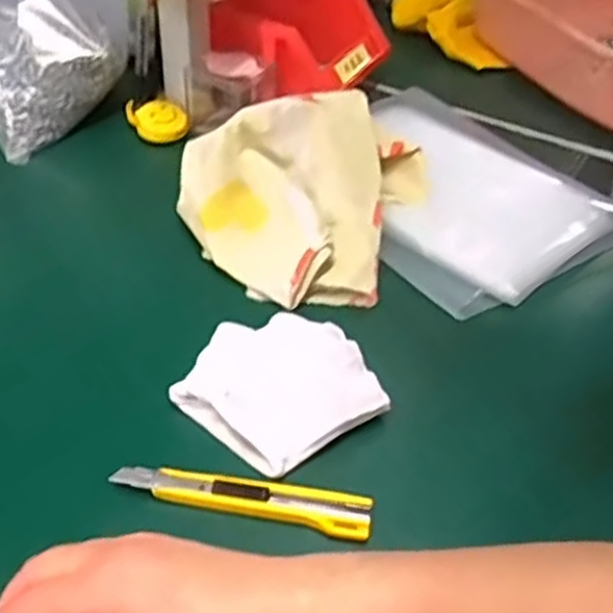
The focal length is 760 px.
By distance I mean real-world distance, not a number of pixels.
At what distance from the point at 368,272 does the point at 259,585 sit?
0.892 feet

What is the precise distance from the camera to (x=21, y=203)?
663mm

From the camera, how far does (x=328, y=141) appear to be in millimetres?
549

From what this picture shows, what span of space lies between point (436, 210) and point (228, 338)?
18.5 cm

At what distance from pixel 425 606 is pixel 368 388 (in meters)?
0.17

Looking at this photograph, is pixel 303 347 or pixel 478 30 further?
pixel 478 30

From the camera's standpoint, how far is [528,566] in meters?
0.30

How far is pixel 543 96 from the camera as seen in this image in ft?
2.44

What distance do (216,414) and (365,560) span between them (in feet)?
0.49

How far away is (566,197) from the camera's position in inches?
23.13

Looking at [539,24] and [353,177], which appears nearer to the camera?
[353,177]

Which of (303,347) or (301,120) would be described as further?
(301,120)

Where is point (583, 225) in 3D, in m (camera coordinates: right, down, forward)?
(0.197, -0.056, 0.560)

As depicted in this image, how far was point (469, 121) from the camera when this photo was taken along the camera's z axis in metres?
0.68

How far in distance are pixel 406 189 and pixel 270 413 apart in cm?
23.1

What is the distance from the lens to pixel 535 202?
577mm

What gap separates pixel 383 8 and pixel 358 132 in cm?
39.0

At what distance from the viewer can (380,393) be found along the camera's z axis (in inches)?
17.10

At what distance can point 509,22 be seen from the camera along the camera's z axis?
30.01 inches

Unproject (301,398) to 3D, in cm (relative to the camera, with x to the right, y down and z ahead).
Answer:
(-0.3, 5.3, 43.3)

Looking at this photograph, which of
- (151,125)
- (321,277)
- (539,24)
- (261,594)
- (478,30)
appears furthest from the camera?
(478,30)

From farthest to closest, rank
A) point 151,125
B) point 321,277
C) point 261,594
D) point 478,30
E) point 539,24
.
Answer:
point 478,30
point 539,24
point 151,125
point 321,277
point 261,594

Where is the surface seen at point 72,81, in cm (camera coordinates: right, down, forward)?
(-19.2, -18.1, 63.9)
